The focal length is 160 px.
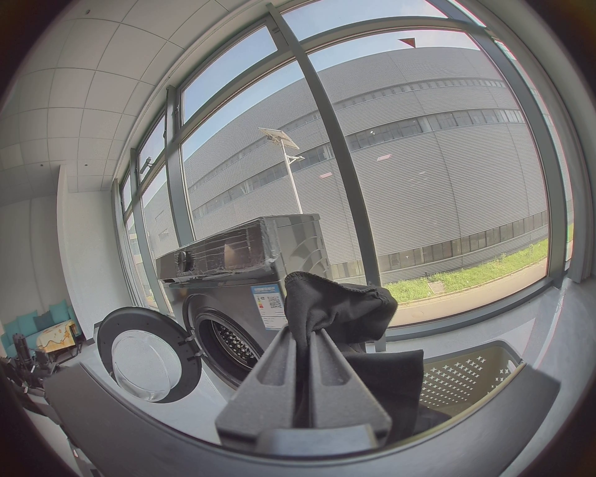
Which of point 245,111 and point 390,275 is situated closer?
point 390,275

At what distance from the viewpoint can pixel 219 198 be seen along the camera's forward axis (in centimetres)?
119.5

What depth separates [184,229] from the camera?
1337mm

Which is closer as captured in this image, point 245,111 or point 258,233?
point 258,233

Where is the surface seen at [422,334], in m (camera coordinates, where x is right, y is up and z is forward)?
(0.731, -0.571, 0.716)

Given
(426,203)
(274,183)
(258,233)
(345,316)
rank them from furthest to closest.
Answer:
(274,183) > (426,203) > (258,233) > (345,316)

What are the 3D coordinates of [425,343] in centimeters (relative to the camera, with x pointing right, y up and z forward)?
(72.4, -60.5, 66.8)

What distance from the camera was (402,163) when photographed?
695mm

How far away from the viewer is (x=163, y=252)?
1.736 metres

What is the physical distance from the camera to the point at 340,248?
87.6 cm

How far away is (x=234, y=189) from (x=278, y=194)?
38.7cm

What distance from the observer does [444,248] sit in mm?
686

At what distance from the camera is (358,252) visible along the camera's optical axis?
83.9cm

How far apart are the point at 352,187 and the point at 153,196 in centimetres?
252.2

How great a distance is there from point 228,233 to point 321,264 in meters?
0.321

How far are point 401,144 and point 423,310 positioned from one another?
0.946m

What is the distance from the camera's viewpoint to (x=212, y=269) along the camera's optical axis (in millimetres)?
352

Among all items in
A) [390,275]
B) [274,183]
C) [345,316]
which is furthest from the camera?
[274,183]

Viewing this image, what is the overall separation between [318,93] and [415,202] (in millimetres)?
759

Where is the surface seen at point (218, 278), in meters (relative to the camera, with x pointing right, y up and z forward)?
(-0.187, -0.094, 0.351)

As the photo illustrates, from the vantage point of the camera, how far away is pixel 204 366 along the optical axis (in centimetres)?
53.7

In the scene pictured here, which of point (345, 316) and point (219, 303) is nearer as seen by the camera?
point (345, 316)

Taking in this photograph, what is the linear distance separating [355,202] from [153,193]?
8.357ft
